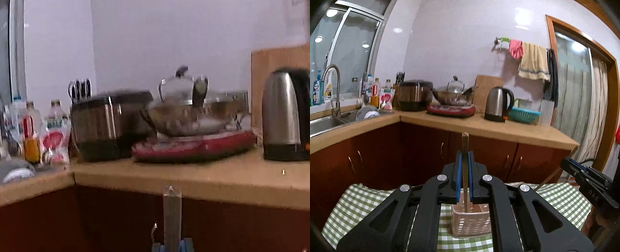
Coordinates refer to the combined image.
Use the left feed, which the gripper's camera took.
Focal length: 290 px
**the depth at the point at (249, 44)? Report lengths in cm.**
I'd estimate 106.8 centimeters.

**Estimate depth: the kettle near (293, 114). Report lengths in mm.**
643 millimeters.

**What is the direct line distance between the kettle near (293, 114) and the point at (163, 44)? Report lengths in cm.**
Around 83.1 centimeters.

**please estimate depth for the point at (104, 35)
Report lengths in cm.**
Looks like 161.6 centimeters.

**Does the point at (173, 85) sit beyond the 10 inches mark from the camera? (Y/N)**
Y

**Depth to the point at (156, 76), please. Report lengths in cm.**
That's 138.4 centimeters.

